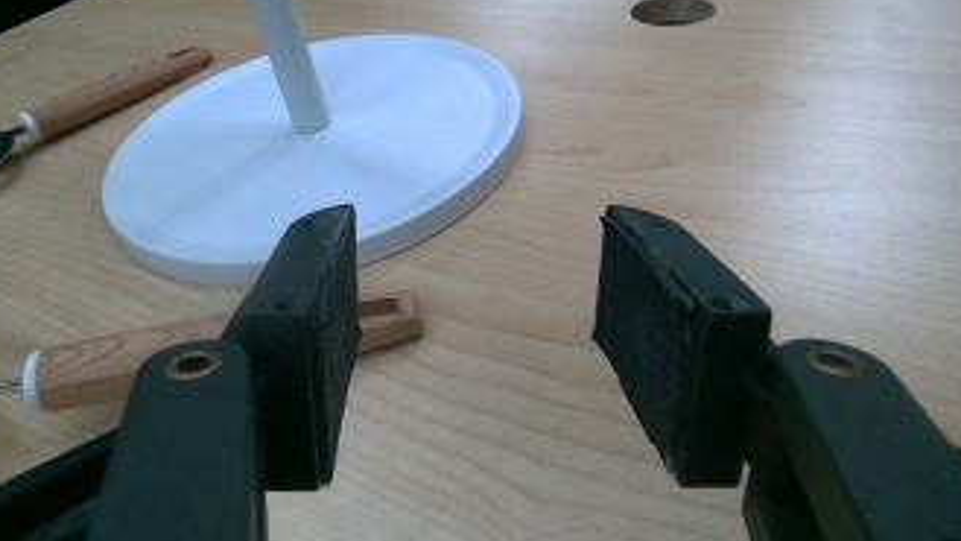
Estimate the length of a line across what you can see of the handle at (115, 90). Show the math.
Actual size ~ 11.9 cm
Endpoints: (28, 128), (208, 51)
Size in pixels = sqrt((208 - 28)**2 + (128 - 51)**2) = 196 px
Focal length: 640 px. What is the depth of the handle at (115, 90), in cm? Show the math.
Distance = focal length * actual size / size in pixels = 640 * 11.9 / 196 = 38.9 cm
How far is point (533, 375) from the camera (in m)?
0.20
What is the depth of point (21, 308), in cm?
25.9
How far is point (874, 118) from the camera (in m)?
0.27
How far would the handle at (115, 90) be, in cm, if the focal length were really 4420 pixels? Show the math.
Distance = focal length * actual size / size in pixels = 4420 * 11.9 / 196 = 268.4 cm
